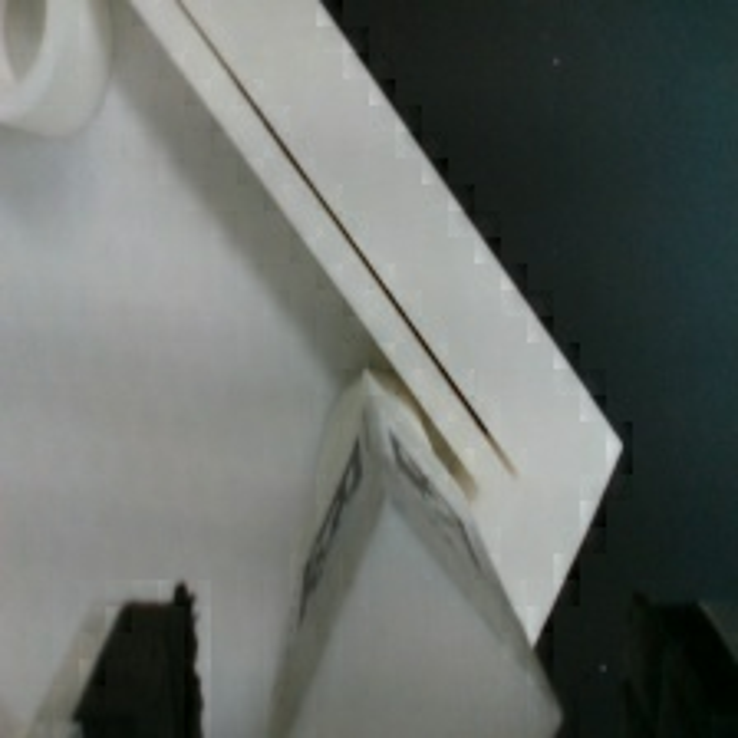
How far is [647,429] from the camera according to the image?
0.169m

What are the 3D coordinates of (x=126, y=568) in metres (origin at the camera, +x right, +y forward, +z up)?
(-0.075, 0.158, -0.035)

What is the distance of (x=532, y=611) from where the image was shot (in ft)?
0.459

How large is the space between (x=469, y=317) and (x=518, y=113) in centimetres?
4.8

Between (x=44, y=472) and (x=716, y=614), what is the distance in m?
0.167

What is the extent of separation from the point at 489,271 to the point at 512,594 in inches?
1.93

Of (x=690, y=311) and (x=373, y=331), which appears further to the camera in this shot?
(x=690, y=311)

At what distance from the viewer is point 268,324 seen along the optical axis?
15.5 centimetres

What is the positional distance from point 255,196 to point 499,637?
0.106 metres

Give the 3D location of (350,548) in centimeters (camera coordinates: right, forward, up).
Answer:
(-0.4, 7.8, -1.6)

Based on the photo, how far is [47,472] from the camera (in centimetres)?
15.4

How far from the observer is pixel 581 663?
6.83 inches

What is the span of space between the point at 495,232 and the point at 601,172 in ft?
0.112

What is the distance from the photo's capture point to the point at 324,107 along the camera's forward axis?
0.127 m

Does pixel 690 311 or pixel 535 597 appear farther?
pixel 690 311

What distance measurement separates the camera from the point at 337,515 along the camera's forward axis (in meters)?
0.097

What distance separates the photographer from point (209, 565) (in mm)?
159

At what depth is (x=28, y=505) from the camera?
6.08 inches

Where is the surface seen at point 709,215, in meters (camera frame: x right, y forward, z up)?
(0.106, 0.164, 0.026)

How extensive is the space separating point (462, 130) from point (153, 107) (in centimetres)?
9.0
